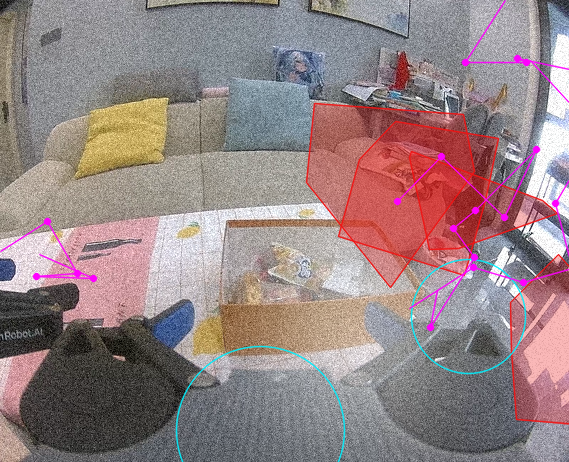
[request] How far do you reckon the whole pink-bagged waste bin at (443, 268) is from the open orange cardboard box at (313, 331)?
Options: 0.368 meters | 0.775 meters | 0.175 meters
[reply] 0.775 meters
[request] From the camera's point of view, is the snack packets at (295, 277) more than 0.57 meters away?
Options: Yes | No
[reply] No
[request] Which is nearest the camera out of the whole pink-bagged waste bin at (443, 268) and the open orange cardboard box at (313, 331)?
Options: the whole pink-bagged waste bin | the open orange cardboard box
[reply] the open orange cardboard box
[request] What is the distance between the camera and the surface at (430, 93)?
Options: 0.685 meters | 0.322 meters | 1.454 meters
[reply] 1.454 meters
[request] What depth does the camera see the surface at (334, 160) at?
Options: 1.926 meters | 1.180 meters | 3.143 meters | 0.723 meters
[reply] 1.180 meters
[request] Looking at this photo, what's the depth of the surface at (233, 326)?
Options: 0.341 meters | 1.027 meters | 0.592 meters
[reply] 0.341 meters
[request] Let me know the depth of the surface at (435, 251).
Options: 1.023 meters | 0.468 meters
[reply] 1.023 meters
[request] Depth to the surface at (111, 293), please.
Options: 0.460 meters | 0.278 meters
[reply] 0.460 meters
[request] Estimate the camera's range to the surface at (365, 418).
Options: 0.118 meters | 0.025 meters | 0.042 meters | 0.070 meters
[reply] 0.042 meters
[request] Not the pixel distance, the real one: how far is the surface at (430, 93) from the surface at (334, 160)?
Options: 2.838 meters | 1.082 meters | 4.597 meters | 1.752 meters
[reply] 1.082 meters
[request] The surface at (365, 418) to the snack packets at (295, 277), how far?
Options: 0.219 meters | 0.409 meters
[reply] 0.409 meters
